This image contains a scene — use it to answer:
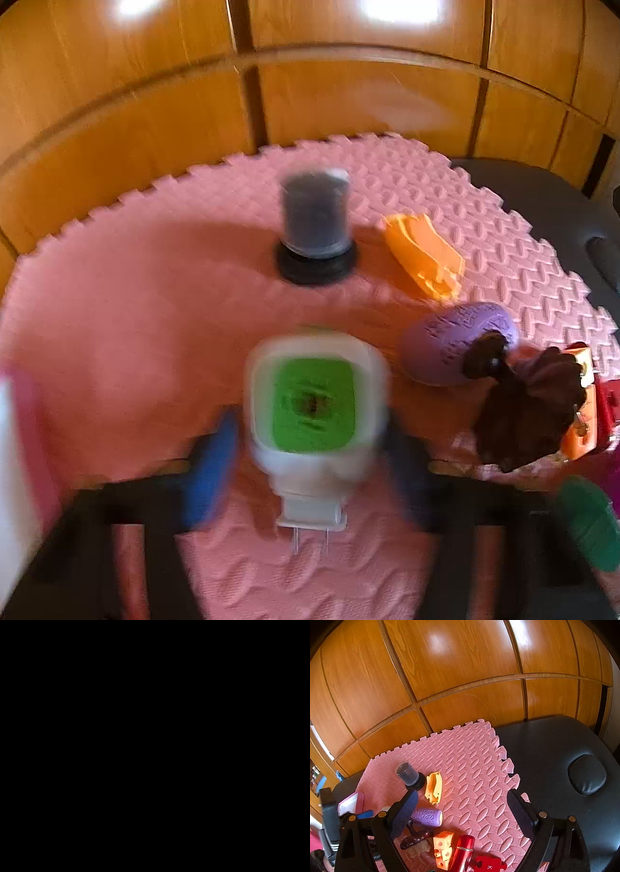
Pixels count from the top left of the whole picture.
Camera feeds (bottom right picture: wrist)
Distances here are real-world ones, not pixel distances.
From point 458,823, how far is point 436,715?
1.147 ft

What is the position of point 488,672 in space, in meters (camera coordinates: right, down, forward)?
(0.085, -0.266, 0.311)

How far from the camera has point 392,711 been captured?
0.36 m

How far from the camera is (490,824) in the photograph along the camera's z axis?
17.0 centimetres

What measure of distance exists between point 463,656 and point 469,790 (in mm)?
374

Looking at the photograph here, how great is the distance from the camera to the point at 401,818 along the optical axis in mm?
73

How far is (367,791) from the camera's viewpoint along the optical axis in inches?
12.33

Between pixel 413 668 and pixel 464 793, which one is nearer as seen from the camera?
pixel 464 793

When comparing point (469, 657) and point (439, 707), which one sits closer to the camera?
point (469, 657)

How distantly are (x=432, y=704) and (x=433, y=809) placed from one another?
32.8cm

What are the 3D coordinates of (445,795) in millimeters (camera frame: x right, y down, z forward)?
(-36, 83, 237)

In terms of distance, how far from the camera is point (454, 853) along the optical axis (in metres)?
0.13

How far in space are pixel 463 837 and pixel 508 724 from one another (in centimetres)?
42.6

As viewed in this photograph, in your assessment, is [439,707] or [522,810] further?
[439,707]

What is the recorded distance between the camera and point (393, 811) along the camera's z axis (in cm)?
7.1

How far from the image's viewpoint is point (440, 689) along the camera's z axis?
1.112 ft

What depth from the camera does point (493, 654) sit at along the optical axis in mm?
268
